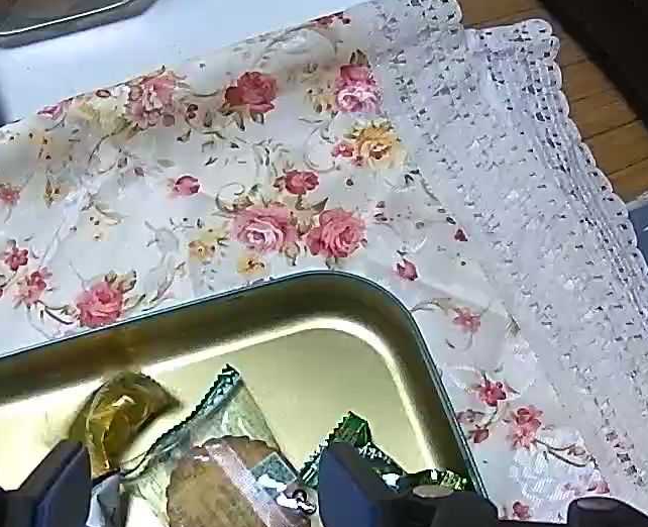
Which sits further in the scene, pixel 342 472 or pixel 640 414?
pixel 640 414

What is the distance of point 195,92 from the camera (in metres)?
0.344

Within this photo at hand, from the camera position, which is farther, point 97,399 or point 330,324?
point 330,324

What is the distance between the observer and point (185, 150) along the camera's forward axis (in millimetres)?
358

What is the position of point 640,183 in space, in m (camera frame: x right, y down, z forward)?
(0.326, -0.081, 0.722)

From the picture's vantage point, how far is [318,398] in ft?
0.984

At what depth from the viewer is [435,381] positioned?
0.897 ft

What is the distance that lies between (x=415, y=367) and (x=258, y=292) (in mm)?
68

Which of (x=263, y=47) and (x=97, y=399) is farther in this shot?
(x=263, y=47)

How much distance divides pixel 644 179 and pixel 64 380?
628 millimetres

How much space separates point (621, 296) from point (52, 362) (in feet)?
0.811

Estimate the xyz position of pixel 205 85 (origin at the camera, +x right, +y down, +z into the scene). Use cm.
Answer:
(-5.4, -8.4, 34.4)

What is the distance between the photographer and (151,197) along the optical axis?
351mm

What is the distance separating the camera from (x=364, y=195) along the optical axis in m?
0.352

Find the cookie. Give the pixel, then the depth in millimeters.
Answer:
[236, 509], 258 millimeters

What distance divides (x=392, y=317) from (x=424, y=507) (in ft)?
0.652

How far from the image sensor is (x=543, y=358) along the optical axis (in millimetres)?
308

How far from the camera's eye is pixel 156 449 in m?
0.282
